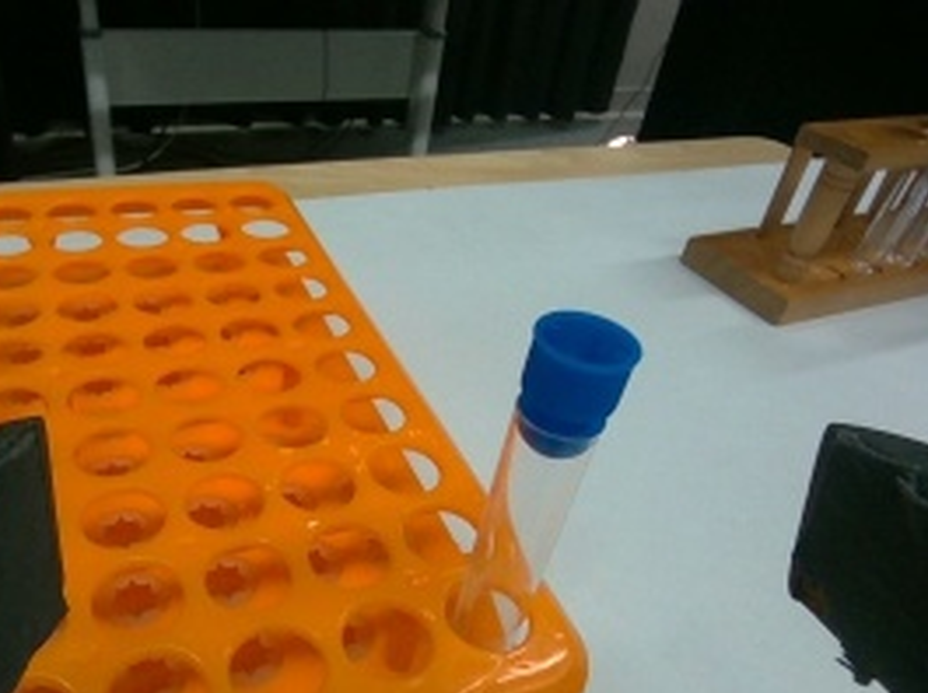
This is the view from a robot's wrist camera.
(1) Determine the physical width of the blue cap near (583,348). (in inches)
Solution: 0.6 inches
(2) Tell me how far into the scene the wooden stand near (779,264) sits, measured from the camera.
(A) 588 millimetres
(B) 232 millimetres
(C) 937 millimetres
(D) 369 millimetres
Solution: (D)
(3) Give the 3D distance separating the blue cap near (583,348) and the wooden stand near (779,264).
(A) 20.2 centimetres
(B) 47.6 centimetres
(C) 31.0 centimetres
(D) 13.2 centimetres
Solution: (C)
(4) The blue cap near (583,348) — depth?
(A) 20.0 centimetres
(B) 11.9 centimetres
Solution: (B)
